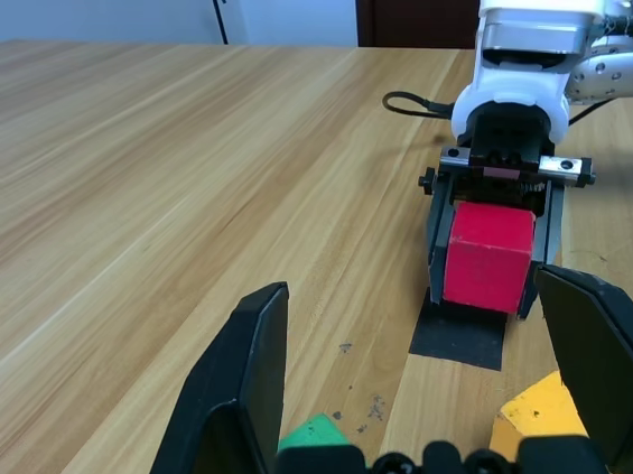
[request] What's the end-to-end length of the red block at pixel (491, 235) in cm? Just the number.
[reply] 5.5
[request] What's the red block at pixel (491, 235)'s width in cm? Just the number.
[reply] 3.9
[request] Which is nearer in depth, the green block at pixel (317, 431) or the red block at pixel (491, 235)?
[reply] green block
